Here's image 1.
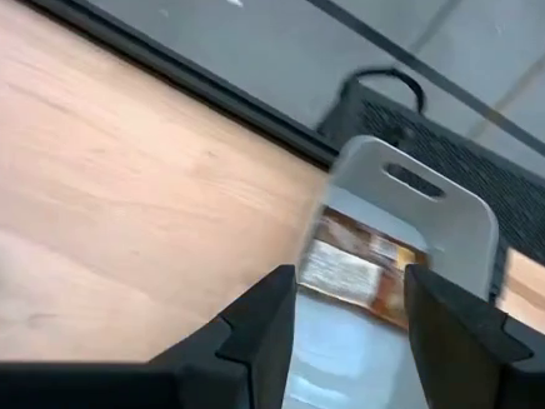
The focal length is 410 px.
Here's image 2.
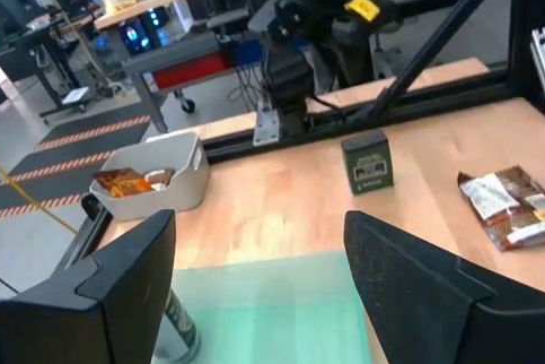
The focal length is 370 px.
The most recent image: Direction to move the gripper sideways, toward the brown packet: right.
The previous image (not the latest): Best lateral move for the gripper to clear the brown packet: left.
